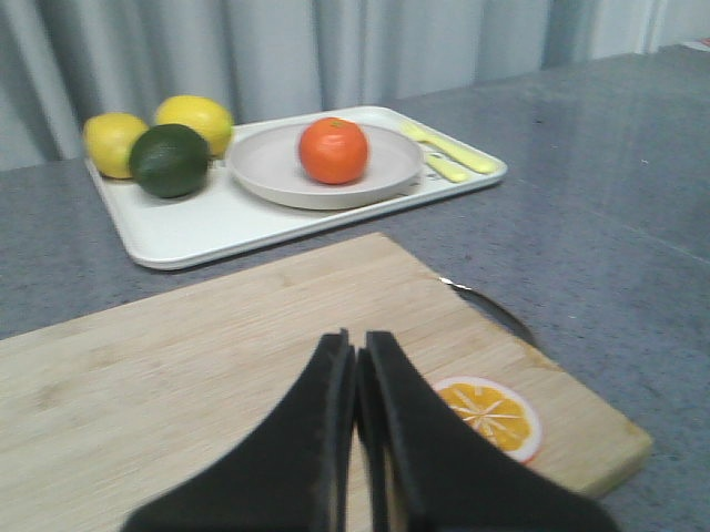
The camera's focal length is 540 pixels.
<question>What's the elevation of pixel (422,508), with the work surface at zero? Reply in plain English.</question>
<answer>Its height is 0.177 meters.</answer>
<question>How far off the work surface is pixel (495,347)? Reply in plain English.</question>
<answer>Its height is 0.016 meters.</answer>
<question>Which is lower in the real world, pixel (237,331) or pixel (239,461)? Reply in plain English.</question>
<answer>Pixel (237,331) is lower.</answer>
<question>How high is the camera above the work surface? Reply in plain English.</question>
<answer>The camera is at 0.233 meters.</answer>
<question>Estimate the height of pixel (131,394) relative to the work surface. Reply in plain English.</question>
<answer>It's 0.016 meters up.</answer>
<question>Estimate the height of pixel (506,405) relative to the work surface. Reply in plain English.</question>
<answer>Its height is 0.021 meters.</answer>
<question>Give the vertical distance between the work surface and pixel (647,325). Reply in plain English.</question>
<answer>Its height is 0.000 meters.</answer>
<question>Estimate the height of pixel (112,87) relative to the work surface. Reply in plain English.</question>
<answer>Its height is 0.065 meters.</answer>
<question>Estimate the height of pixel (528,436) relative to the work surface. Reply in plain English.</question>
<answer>Its height is 0.020 meters.</answer>
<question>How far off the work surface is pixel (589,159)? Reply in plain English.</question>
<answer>It's 0.000 meters up.</answer>
